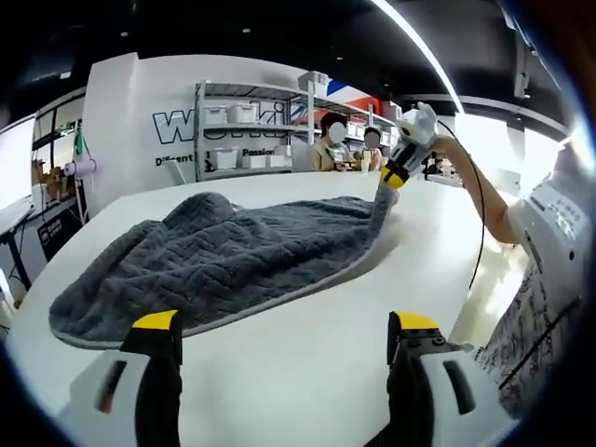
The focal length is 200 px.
| farther item, point column 258, row 135 vs point column 307, row 232 | point column 258, row 135 |
| nearer item, point column 263, row 266 vs point column 235, row 83 | point column 263, row 266 |
| point column 155, row 134 / point column 307, row 232 distance | 2.98 meters |
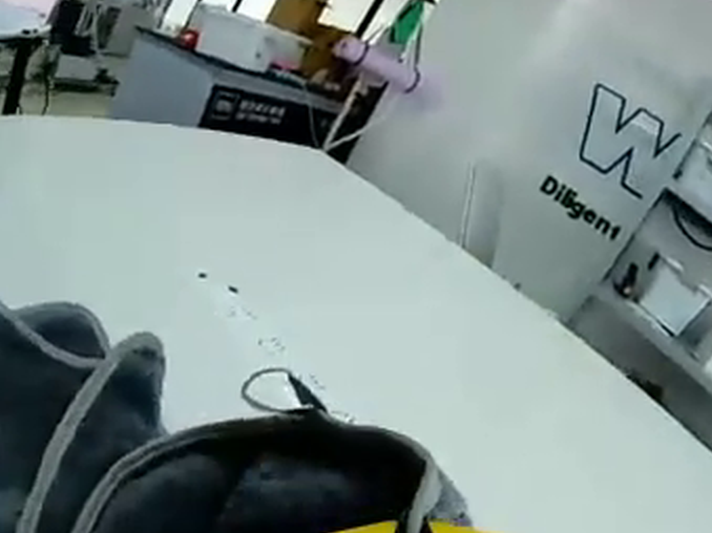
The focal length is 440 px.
| farther item, point column 521, row 160 vs point column 347, row 13 | point column 347, row 13 |
| nearer item, point column 576, row 82 vs point column 572, row 378 | point column 572, row 378 |
| point column 572, row 378 / point column 557, row 196 distance | 2.07 meters |
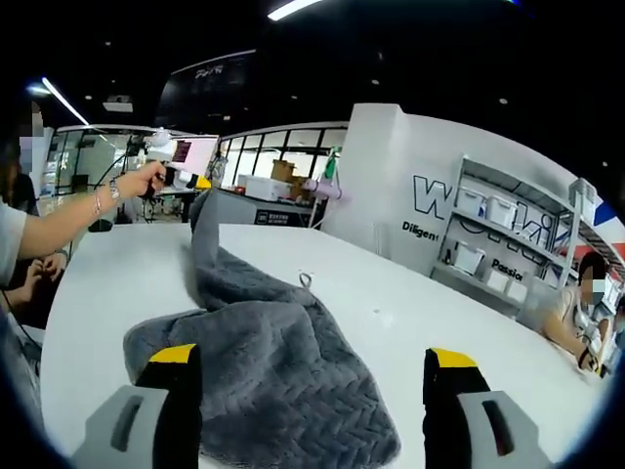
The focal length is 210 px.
| farther item, point column 306, row 389 vs point column 336, row 294 | point column 336, row 294 |
| nearer item, point column 452, row 206 vs point column 293, row 251 | point column 293, row 251 |
| point column 275, row 230 / point column 336, row 294 distance | 0.60 meters |
